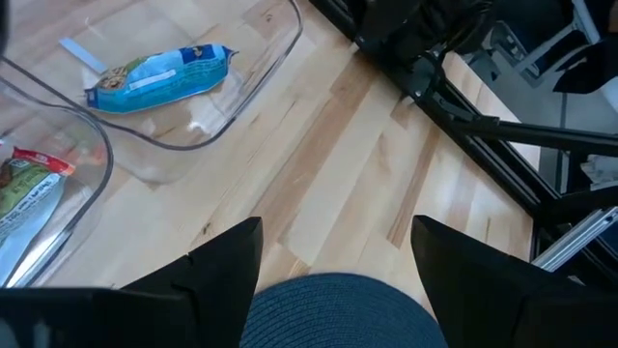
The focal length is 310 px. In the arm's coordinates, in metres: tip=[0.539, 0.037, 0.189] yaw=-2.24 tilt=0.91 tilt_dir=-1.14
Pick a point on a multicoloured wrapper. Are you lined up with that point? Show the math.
Multicoloured wrapper: pixel (28, 193)
Going straight down, the gripper lands at: (211, 282)
Error right in the picture ≈ -0.127 m
Error up in the picture ≈ 0.043 m
Picture right, in the arm's axes = (cos(yaw), sin(yaw)) = (cos(-2.24), sin(-2.24)) = (-0.620, -0.784)
Picture up, in the arm's axes = (-sin(yaw), cos(yaw)) = (0.784, -0.620)
Move = error right · picture right + error up · picture up = -0.127 · (-0.620, -0.784) + 0.043 · (0.784, -0.620) = (0.112, 0.073) m
New position = tip + move = (0.539, 0.037) + (0.112, 0.073) = (0.651, 0.110) m
Distance to move = √(0.112² + 0.073²) = 0.134 m
Lined up (within 0.02 m)? 0.134 ≥ 0.02, so no
